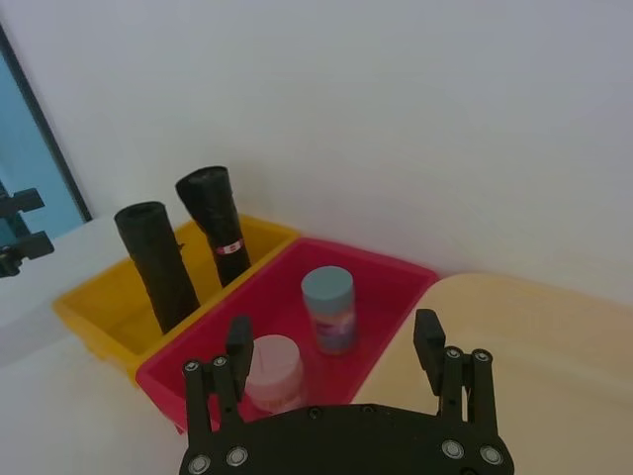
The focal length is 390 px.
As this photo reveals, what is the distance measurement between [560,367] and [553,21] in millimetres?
281

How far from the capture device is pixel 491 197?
1.095 ft

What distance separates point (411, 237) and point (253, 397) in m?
0.22

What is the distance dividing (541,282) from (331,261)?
0.21 meters

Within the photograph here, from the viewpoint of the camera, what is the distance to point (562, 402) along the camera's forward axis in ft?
1.06

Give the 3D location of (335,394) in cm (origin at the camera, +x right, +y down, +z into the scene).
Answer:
(1.6, 14.4, 35.7)

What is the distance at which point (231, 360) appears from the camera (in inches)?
5.99

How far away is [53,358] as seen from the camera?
44.1 cm

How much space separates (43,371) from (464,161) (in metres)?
0.49

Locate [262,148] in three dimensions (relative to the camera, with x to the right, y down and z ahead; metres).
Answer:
(-0.066, -0.105, 0.462)

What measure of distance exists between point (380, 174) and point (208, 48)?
0.24 metres

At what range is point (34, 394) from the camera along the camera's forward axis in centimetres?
40.4

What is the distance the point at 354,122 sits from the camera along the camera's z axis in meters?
0.37

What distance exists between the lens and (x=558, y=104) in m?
0.27

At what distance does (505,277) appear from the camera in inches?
13.74

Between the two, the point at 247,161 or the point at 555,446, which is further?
the point at 247,161

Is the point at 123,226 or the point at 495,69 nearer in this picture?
the point at 495,69

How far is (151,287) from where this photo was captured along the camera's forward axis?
39.2cm

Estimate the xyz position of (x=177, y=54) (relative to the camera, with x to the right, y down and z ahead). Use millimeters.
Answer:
(-170, -221, 466)

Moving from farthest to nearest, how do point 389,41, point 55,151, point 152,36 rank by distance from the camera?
1. point 55,151
2. point 152,36
3. point 389,41

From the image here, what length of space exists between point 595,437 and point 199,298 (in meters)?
0.43

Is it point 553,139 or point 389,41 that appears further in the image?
point 389,41

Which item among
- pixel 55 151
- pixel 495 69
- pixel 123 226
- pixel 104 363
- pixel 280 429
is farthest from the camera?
pixel 55 151
